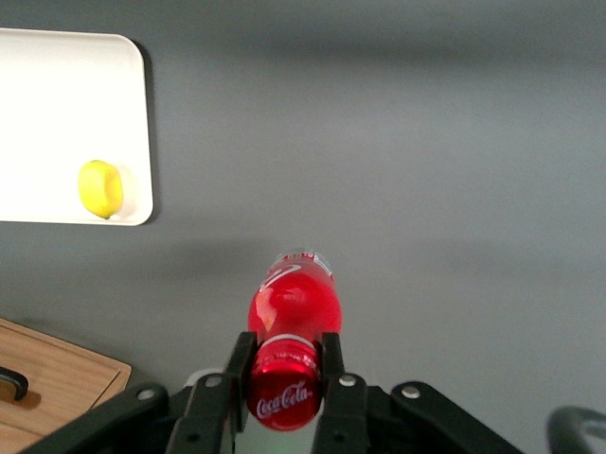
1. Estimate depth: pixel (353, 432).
That's 7.9cm.
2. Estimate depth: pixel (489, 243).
That's 57.9cm.
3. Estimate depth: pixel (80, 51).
That's 49.3cm.
